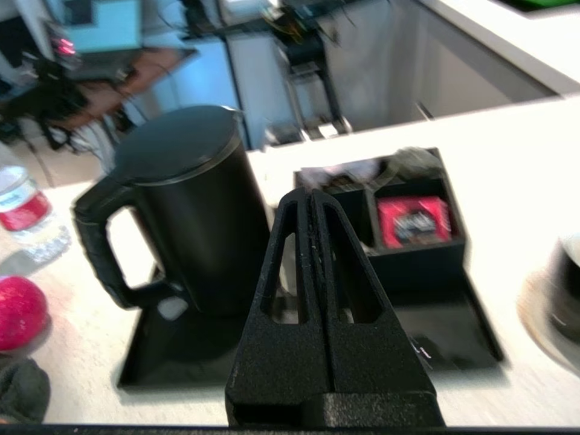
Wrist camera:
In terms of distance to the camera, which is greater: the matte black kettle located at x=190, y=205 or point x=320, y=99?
Point x=320, y=99.
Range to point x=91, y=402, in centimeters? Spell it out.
Thirty-eight centimetres.
